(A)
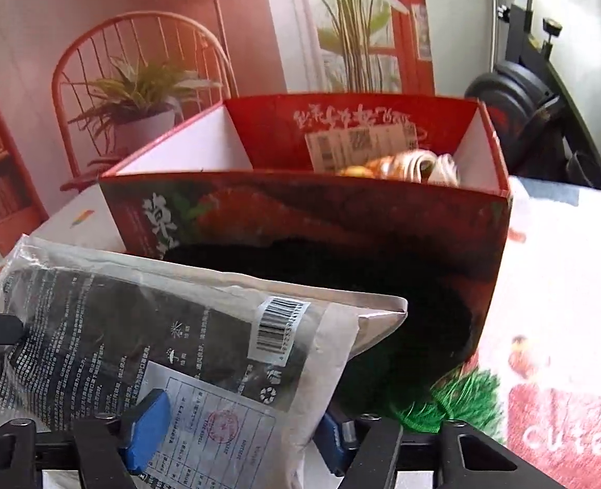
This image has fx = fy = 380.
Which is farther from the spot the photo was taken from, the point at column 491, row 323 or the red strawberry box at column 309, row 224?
The point at column 491, row 323.

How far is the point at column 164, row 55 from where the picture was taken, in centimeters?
78.6 centimeters.

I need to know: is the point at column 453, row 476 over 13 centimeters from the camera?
No.

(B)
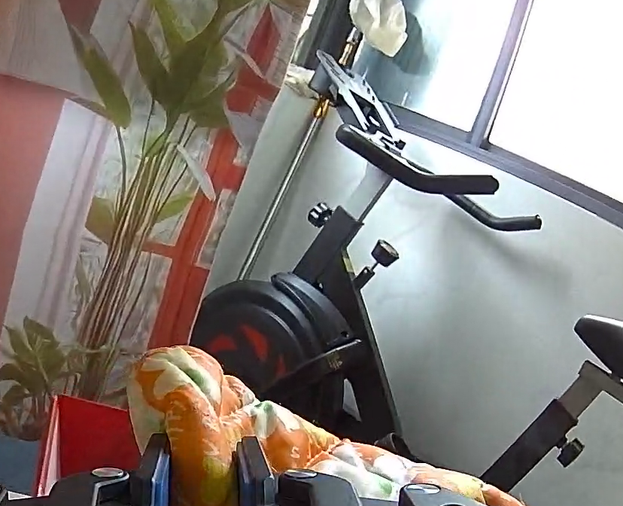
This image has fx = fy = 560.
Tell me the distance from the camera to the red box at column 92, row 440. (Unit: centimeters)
35.1 centimeters.

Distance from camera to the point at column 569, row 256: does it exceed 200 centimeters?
No.

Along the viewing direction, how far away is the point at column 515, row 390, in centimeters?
112.9 centimeters.

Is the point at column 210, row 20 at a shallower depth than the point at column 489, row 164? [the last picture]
Yes.

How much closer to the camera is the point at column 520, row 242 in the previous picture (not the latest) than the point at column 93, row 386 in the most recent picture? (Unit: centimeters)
46.3 centimeters.

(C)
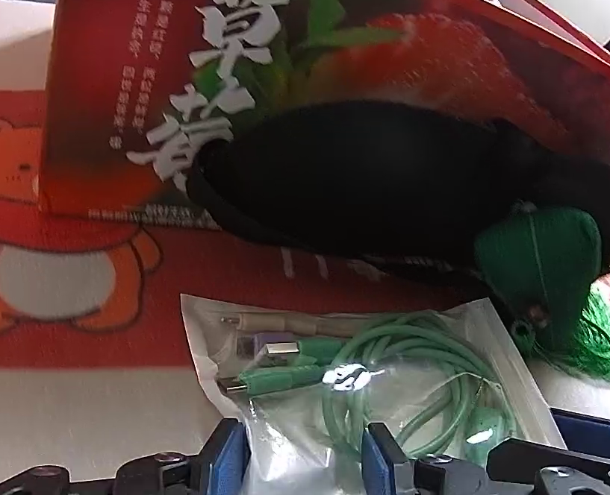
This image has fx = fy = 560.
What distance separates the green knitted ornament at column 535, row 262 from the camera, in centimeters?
21.7 centimeters.

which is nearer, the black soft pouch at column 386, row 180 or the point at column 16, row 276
The point at column 16, row 276.

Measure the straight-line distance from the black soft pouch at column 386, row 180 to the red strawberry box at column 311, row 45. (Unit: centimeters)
6.2 centimeters.

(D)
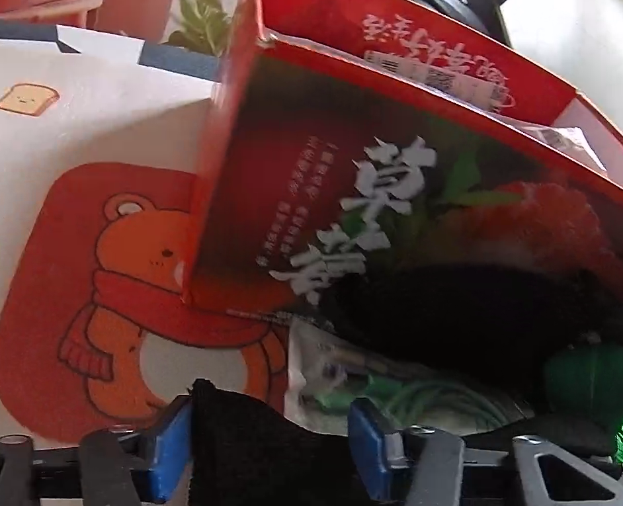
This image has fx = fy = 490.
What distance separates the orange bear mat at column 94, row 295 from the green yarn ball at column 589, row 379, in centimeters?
23.2 centimeters.

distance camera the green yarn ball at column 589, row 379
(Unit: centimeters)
20.7 centimeters.

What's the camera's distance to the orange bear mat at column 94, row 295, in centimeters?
19.9 centimeters.

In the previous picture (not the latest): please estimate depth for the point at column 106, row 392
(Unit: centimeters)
15.8 centimeters.

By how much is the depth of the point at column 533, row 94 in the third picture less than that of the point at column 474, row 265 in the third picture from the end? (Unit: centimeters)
101.4 centimeters.

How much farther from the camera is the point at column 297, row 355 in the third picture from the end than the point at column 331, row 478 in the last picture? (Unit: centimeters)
96.0 centimeters.

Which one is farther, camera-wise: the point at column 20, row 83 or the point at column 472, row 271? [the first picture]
The point at column 20, row 83.

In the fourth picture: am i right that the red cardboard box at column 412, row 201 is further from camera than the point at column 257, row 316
No.

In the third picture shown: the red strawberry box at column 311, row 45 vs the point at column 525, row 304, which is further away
The point at column 525, row 304.

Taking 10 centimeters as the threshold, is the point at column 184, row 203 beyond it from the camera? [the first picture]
Yes.

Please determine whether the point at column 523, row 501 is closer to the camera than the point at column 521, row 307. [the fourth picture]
Yes.

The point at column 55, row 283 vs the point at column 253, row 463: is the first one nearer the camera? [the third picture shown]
No.

